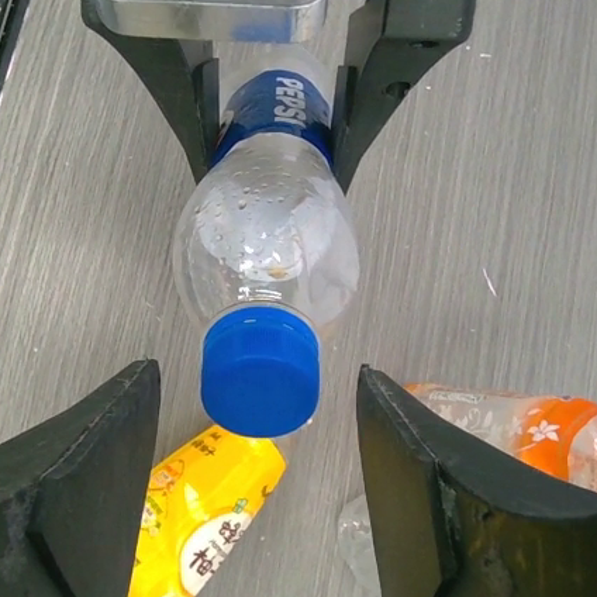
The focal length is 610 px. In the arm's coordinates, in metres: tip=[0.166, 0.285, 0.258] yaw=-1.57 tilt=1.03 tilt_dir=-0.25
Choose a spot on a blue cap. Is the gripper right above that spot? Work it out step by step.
Blue cap: at (261, 365)
Where the gripper would land: (253, 379)
Gap right in the picture ≈ 0.000 m
Gap up in the picture ≈ 0.004 m
Picture right, in the arm's axes = (cos(yaw), sin(yaw)) = (cos(-1.57), sin(-1.57)) = (0.001, -1.000)
Picture up, in the arm's axes = (-sin(yaw), cos(yaw)) = (1.000, 0.001)
Move = gap right · picture right + gap up · picture up = 0.000 · (0.001, -1.000) + 0.004 · (1.000, 0.001) = (0.004, 0.000) m
New position = tip + move = (0.166, 0.285) + (0.004, 0.000) = (0.170, 0.285) m
Distance to move = √(0.004² + 0.000²) = 0.004 m
Lined up (within 0.02 m)? 0.004 < 0.02, so yes
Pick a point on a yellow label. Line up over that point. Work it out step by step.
Yellow label: at (211, 485)
Where the gripper would land: (253, 379)
Gap right in the picture ≈ 0.049 m (measured in the arm's xy plane; from this camera angle, the point appears left of the landing spot)
Gap up in the picture ≈ -0.062 m
Picture right, in the arm's axes = (cos(yaw), sin(yaw)) = (cos(-1.57), sin(-1.57)) = (0.001, -1.000)
Picture up, in the arm's axes = (-sin(yaw), cos(yaw)) = (1.000, 0.001)
Move = gap right · picture right + gap up · picture up = 0.049 · (0.001, -1.000) + (-0.062) · (1.000, 0.001) = (-0.062, -0.049) m
New position = tip + move = (0.166, 0.285) + (-0.062, -0.049) = (0.104, 0.236) m
Distance to move = √((-0.062)² + (-0.049)²) = 0.079 m
Already lined up (within 0.02 m)? 0.079 ≥ 0.02, so no
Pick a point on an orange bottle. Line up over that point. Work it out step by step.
Orange bottle: at (563, 434)
Where the gripper would land: (253, 379)
Gap right in the picture ≈ 0.179 m
Gap up in the picture ≈ -0.027 m
Picture right, in the arm's axes = (cos(yaw), sin(yaw)) = (cos(-1.57), sin(-1.57)) = (0.001, -1.000)
Picture up, in the arm's axes = (-sin(yaw), cos(yaw)) = (1.000, 0.001)
Move = gap right · picture right + gap up · picture up = 0.179 · (0.001, -1.000) + (-0.027) · (1.000, 0.001) = (-0.027, -0.179) m
New position = tip + move = (0.166, 0.285) + (-0.027, -0.179) = (0.139, 0.106) m
Distance to move = √((-0.027)² + (-0.179)²) = 0.181 m
Already lined up (within 0.02 m)? 0.181 ≥ 0.02, so no
